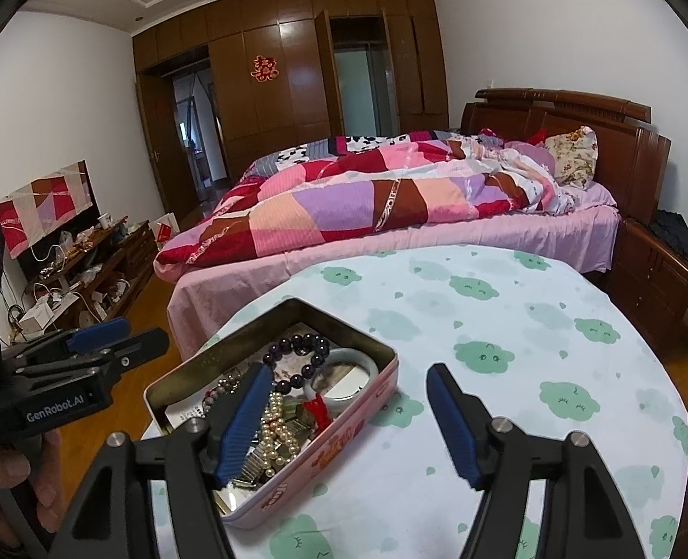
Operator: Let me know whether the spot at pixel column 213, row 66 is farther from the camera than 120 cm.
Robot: Yes.
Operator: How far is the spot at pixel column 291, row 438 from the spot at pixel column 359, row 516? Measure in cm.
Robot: Roughly 8.1 cm.
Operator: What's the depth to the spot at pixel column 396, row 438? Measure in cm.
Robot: Roughly 21.0 cm.
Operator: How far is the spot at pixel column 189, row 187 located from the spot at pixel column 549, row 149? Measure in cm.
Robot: Roughly 402.6 cm.
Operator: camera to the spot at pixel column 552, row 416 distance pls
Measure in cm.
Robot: Roughly 18.8 cm.
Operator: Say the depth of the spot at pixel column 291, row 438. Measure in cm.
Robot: Roughly 19.8 cm.
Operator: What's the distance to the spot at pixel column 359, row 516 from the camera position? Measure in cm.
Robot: Roughly 15.5 cm.
